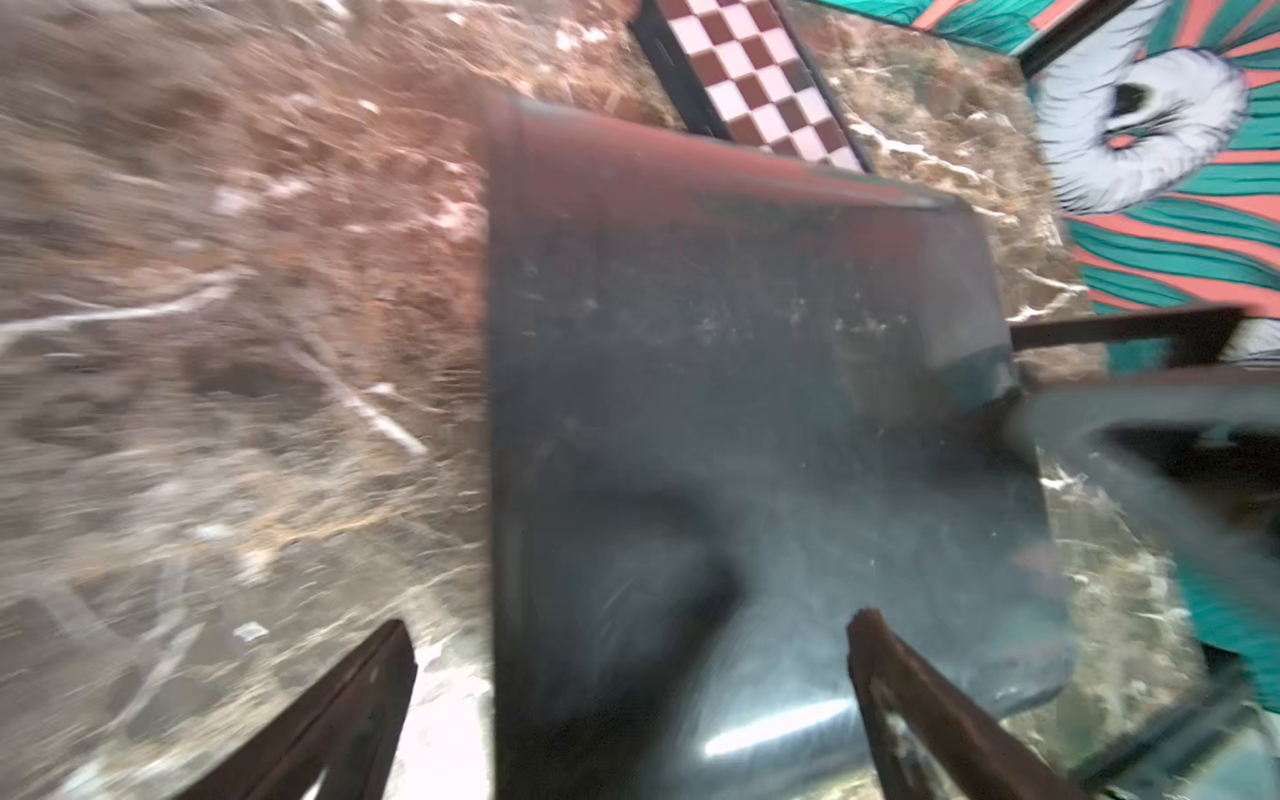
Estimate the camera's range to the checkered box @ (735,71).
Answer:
approximately 0.350m
